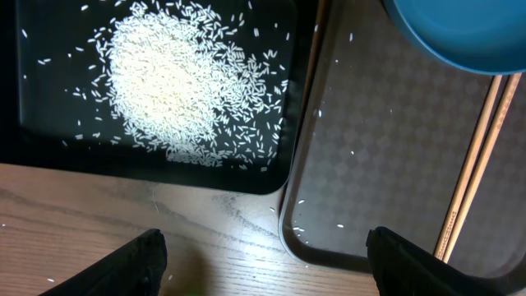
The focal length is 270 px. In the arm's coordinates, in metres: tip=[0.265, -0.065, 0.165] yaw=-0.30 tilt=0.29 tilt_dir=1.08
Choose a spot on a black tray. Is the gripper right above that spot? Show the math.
Black tray: at (41, 112)
Spot straight below the gripper: (254, 152)
Gap right in the image ≈ -0.203 m
Gap up in the image ≈ 0.039 m
Image right, in the arm's axes = (cos(yaw), sin(yaw)) = (cos(-0.30), sin(-0.30)) = (0.955, -0.296)
Image up, in the arm's axes = (-sin(yaw), cos(yaw)) = (0.296, 0.955)
Move = gap right * image right + gap up * image up = -0.203 * (0.955, -0.296) + 0.039 * (0.296, 0.955) = (-0.182, 0.097) m
Target = tip + move = (0.265, -0.065) + (-0.182, 0.097) = (0.083, 0.032) m
Length of the move = sqrt((-0.182)^2 + 0.097^2) = 0.206 m
Lined up (within 0.02 m)? 0.206 >= 0.02, so no
